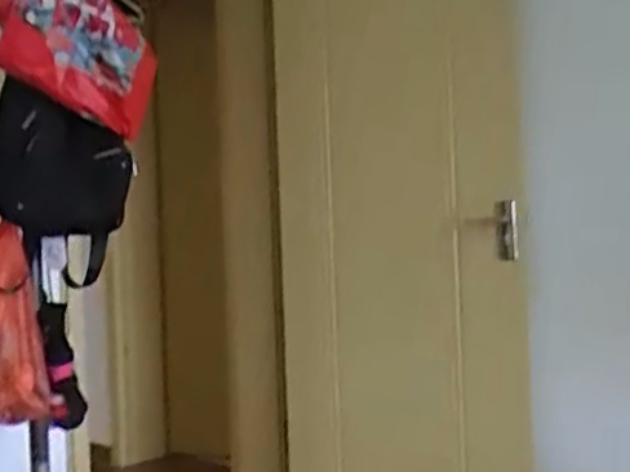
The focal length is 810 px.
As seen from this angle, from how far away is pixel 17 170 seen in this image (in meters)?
1.350

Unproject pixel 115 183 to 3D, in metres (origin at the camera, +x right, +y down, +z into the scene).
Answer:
(-0.346, -0.091, 1.405)

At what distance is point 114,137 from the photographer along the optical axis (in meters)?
1.327

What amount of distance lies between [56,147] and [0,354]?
397mm

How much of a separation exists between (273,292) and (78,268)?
0.891m

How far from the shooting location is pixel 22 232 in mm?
1425

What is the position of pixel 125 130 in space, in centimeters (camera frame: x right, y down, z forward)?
(-31.9, -17.7, 136.5)

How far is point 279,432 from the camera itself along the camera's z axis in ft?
8.535

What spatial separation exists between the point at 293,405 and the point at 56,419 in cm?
108.7

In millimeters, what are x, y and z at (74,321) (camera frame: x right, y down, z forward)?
(-545, 194, 1829)

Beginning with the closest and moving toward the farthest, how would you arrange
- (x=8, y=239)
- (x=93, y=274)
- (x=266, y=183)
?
(x=8, y=239)
(x=93, y=274)
(x=266, y=183)

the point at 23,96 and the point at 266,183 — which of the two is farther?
the point at 266,183

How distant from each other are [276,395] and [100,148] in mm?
1427

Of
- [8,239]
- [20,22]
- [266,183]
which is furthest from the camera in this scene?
[266,183]

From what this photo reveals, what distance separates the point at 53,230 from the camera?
1.426m

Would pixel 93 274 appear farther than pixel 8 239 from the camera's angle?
Yes

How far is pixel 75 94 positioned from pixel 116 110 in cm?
6.9

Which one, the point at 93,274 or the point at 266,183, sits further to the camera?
the point at 266,183

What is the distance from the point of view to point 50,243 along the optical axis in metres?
1.452

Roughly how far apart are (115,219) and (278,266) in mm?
1056

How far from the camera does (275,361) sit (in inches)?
102.03

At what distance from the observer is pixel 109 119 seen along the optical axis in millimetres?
1333

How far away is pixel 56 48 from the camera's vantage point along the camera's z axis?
4.106ft
